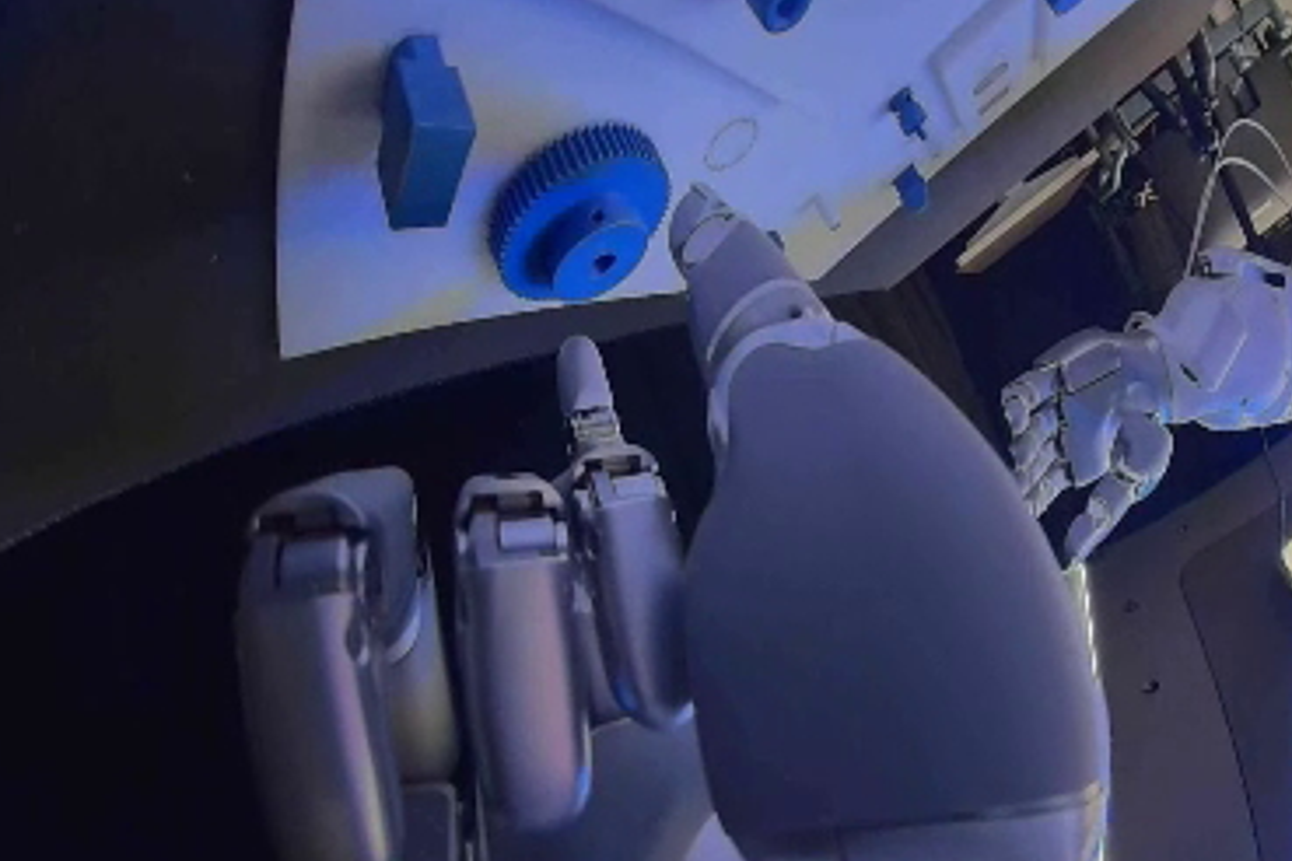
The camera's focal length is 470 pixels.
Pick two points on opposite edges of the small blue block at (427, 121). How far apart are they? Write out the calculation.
True size ≈ 3.2 cm
Edge pixels: (427, 36), (427, 225)
Size in pixels = 225 − 36 = 189 px
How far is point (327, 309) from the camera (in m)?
0.115
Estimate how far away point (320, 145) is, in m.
0.074
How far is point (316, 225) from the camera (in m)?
0.089
